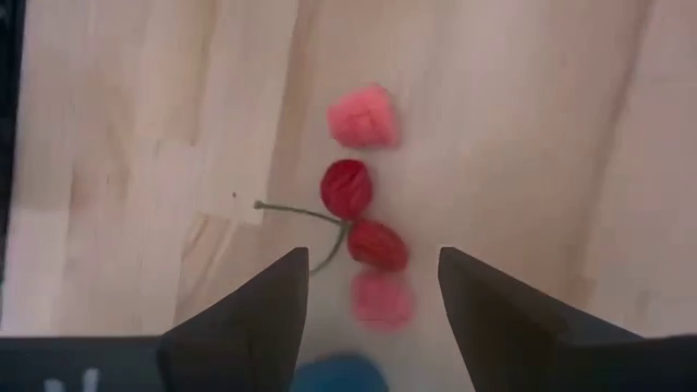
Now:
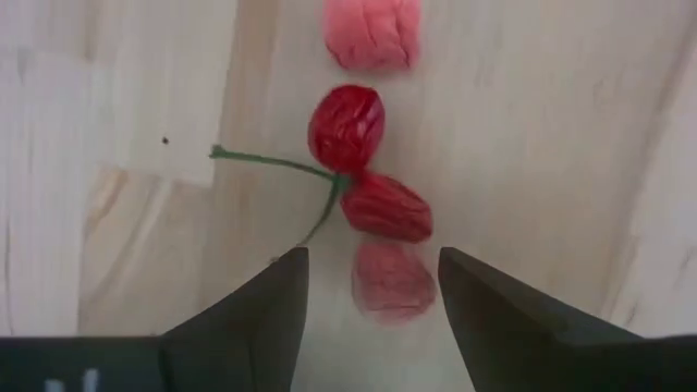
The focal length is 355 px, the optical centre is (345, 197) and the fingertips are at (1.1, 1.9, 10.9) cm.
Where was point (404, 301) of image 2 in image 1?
[386, 316]
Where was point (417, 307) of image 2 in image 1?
[395, 320]
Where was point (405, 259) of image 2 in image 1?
[388, 283]
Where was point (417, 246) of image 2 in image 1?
[397, 274]
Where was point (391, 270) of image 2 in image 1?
[378, 291]
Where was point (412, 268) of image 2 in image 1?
[392, 290]
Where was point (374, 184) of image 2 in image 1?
[366, 228]
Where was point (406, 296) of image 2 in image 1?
[387, 312]
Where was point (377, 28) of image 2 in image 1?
[358, 125]
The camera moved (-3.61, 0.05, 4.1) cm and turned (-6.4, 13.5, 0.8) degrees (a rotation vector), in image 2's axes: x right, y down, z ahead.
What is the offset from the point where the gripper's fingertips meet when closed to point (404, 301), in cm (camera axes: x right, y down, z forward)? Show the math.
Same point in image 1: (386, 316)
Lens distortion: small
With the camera's turn undone = (386, 316) rotated by (6.4, -13.5, -0.8) degrees = (303, 273)
Parallax in x = 303 - 404 = -101 px
Pixels from centre = 303 - 345 = -42 px
Depth = (focal length * move right - pixels from centre * move ahead) / parallax = (355 * (-3.61) - (-42) * 4.1) / (-101) = (-1281.55 - (-172.2)) / (-101) = -1109.35 / (-101) = 11.0 cm
Right of the camera = (x - centre x) * depth / focal length = (404 - 345) * 11.0 / 355 = 1.8 cm
Down from the camera = (y - centre y) * depth / focal length = (301 - 197) * 11.0 / 355 = 3.2 cm
Offset = (right, down, depth) - fingertips = (1.8, 3.2, 11.0) - (1.1, 1.9, 10.9) = (0.7, 1.3, 0.1) cm
Would the fingertips close on that exact spot? maybe
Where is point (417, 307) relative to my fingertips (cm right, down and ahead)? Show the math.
Same point in image 1: (395, 320)
Lens distortion: small
With the camera's turn undone = (395, 320) rotated by (6.4, -13.5, -0.8) degrees = (312, 276)
Parallax in x = 312 - 417 = -105 px
Pixels from centre = 312 - 345 = -33 px
Depth = (focal length * move right - pixels from centre * move ahead) / parallax = (355 * (-3.61) - (-33) * 4.1) / (-105) = (-1281.55 - (-135.3)) / (-105) = -1146.25 / (-105) = 10.9 cm
Right of the camera = (x - centre x) * depth / focal length = (417 - 345) * 10.9 / 355 = 2.2 cm
Down from the camera = (y - centre y) * depth / focal length = (307 - 197) * 10.9 / 355 = 3.4 cm
Offset = (right, down, depth) - fingertips = (2.2, 3.4, 10.9) - (1.1, 1.9, 10.9) = (1.1, 1.5, 0.0) cm
Would the fingertips close on that exact spot? maybe
